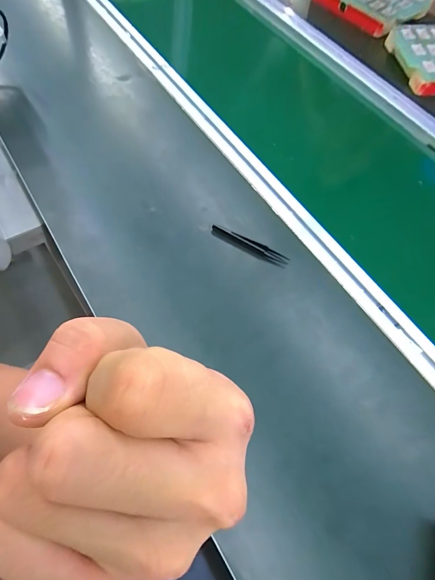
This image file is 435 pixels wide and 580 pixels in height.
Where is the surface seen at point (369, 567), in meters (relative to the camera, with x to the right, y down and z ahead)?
(0.141, 0.261, 0.277)

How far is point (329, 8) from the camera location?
0.81 metres

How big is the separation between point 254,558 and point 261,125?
3.252 feet

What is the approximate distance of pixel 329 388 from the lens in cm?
36.3

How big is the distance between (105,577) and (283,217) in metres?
0.46

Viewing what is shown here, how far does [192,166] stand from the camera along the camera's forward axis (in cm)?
52.6

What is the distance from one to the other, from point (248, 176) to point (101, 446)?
0.50m

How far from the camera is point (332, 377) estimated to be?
1.219ft

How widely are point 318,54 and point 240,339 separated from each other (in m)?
0.69

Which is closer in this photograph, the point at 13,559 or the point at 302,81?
the point at 13,559

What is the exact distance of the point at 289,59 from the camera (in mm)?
821

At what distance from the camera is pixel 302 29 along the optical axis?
2.550ft

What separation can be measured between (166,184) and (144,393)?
487 millimetres

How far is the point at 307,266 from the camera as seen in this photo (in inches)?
17.38

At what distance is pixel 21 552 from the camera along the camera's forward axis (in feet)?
0.23

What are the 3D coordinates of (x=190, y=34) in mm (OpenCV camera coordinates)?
(-83, -694, 957)

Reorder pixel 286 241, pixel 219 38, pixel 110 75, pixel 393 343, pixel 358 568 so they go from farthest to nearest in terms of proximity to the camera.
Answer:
1. pixel 219 38
2. pixel 110 75
3. pixel 286 241
4. pixel 393 343
5. pixel 358 568

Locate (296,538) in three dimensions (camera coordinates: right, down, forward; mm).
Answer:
(76, 243, 284)

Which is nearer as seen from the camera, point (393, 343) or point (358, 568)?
point (358, 568)

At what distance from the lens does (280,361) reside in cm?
37.4

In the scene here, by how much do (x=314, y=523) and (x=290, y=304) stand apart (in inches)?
9.51

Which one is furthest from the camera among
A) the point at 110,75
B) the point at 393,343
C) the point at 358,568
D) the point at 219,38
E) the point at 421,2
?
the point at 219,38

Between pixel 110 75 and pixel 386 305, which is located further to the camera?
pixel 110 75
